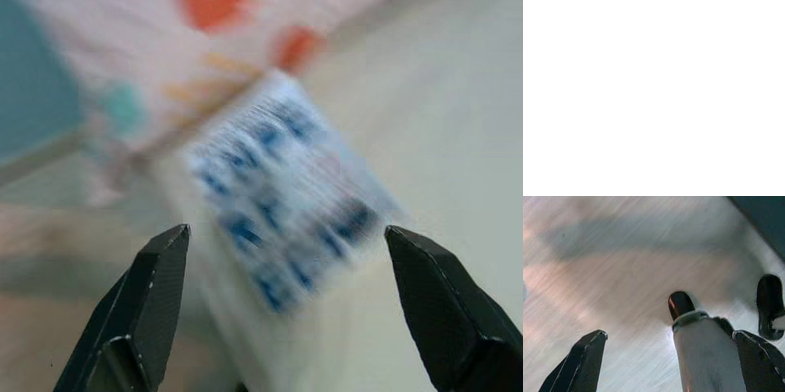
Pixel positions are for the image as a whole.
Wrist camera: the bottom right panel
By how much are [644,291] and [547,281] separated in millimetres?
274

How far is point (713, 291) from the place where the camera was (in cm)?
62.6

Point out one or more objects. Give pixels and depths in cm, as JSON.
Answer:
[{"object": "floor", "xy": [616, 239], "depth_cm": 62.2}]

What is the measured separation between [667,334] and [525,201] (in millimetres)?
543

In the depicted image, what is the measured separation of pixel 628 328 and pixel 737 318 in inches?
12.43

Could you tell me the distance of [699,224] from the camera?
0.619 meters

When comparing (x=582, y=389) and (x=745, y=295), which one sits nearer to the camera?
(x=582, y=389)

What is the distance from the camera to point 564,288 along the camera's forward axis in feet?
2.043

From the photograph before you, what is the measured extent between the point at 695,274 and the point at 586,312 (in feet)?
1.079

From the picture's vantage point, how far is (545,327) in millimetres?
624

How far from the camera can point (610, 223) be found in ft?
2.037

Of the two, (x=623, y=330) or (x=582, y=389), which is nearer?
(x=582, y=389)

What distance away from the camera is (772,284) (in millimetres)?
592

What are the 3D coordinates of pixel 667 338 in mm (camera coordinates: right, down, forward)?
(39, 128, 631)

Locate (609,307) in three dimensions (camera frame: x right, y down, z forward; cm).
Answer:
(-12.6, 4.0, 62.5)

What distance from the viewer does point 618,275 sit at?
0.623 m

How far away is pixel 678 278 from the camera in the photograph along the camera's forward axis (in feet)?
2.048
